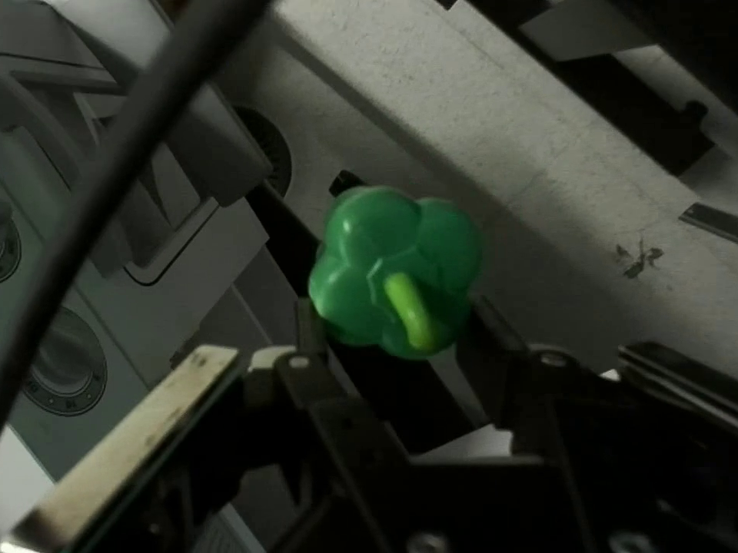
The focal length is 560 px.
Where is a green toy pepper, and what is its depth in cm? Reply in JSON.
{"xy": [395, 269], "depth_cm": 14.6}
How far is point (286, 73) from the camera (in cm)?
103.2
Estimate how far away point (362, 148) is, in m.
1.043
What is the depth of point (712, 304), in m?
0.996
